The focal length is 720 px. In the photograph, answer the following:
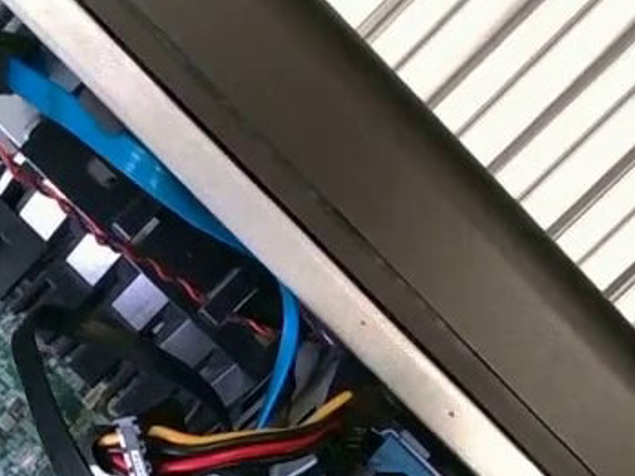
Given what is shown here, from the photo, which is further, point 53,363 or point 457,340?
point 53,363

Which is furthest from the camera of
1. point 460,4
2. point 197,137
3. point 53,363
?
point 460,4

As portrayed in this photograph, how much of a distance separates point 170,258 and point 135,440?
94 millimetres

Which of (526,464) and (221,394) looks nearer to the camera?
(526,464)

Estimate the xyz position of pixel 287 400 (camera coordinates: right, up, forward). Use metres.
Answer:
(-0.010, -0.052, 0.225)

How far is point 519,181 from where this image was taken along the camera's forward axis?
33.7 cm

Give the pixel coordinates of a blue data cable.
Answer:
(143, 177)

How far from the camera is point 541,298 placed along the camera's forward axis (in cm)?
15.7

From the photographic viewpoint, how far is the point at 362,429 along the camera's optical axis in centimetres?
15.9

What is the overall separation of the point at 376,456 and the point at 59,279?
0.120 meters

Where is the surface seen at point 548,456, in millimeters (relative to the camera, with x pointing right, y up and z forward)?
(51, -49, 160)

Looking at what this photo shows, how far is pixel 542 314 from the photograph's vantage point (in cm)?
15.7

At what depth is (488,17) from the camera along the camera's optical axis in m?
0.330

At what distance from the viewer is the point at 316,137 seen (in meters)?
0.151

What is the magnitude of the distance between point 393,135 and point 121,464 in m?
0.087

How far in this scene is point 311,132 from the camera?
15.1 centimetres

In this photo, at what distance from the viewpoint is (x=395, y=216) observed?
0.153 m

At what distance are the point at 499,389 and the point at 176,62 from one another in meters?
0.098

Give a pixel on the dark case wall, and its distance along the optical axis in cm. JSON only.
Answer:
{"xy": [416, 214], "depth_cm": 15.3}
